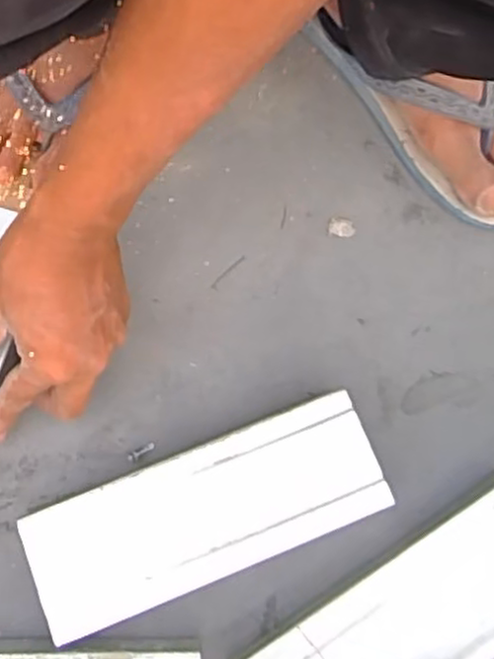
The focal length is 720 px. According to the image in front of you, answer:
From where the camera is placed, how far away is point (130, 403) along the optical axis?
0.48m

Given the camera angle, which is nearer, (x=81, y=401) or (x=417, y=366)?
(x=81, y=401)

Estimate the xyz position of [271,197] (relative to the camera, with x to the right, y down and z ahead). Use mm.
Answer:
(17, -96, 515)

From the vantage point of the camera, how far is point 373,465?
460 mm

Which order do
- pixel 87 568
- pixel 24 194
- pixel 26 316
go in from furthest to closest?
1. pixel 24 194
2. pixel 87 568
3. pixel 26 316

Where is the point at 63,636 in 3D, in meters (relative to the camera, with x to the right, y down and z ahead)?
(-0.108, 0.180, 0.423)

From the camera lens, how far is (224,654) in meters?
0.45

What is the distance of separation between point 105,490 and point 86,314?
11.1 centimetres

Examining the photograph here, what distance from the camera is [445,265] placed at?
0.52 meters

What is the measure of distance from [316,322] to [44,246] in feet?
0.66

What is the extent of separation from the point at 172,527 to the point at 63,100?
0.28 meters

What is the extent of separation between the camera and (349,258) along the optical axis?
51.0 cm

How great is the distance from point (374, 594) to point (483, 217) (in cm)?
25.4

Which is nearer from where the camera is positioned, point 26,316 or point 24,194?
point 26,316

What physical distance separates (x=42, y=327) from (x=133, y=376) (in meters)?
0.11

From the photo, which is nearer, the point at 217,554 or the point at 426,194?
the point at 217,554

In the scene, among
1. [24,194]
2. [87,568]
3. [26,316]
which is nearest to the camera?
[26,316]

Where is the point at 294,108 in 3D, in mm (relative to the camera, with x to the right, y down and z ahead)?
(35, -164, 526)

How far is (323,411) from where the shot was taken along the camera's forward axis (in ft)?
1.51

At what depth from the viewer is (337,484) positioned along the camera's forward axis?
0.46 meters

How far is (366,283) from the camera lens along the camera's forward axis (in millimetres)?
506

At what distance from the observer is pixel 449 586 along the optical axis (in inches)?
17.84

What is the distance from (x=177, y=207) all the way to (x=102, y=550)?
0.23m
